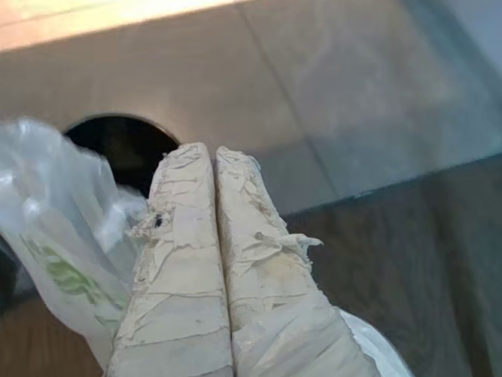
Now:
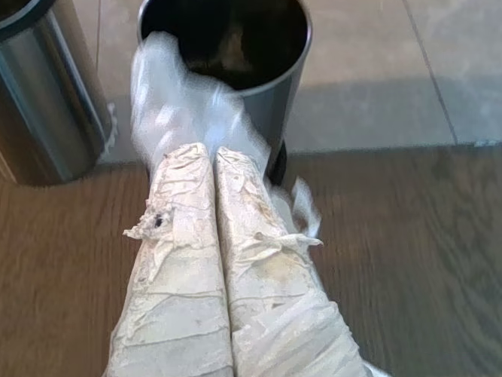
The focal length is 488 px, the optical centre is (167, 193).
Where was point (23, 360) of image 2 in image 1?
out of view
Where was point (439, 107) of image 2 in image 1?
[318, 166]
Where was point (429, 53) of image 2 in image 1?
[299, 114]
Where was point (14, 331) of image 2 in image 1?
out of view
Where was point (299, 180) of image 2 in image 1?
hidden
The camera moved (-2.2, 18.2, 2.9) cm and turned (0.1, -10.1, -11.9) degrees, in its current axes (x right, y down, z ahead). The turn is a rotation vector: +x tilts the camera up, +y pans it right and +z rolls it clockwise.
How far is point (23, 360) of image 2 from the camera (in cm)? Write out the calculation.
Same point in image 1: out of view, so can't triangulate
Estimated depth ≈ 69.9 cm
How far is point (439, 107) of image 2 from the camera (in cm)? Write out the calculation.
Same point in image 1: (318, 166)
Lens distortion: small
With the camera's turn undone = (318, 166) rotated by (-0.1, 10.1, 11.9) degrees = (421, 208)
Parallax in y = 208 − 107 = 101 px
Pixels from centre = 208 − 193 = 15 px
Depth = (focal length × move down − pixels from centre × move ahead) ÷ parallax = (488 × 18.2 − 15 × 2.9) ÷ 101 = (8881.6 − 43.5) ÷ 101 = 8838.1 ÷ 101 = 87.5 cm
